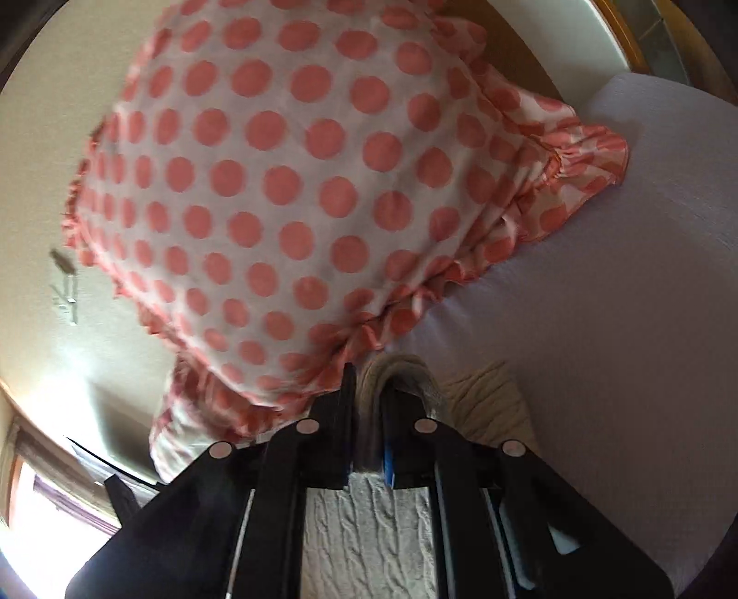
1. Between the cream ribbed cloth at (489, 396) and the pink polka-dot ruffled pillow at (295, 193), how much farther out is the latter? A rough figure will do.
56 millimeters
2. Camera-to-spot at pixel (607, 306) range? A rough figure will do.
114 millimeters
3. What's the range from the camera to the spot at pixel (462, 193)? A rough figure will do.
187 millimeters
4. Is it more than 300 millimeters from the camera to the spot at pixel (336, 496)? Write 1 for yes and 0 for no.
0
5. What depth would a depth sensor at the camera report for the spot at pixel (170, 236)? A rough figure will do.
191 millimeters
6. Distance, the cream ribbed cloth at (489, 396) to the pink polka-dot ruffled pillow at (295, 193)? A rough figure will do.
175 millimeters
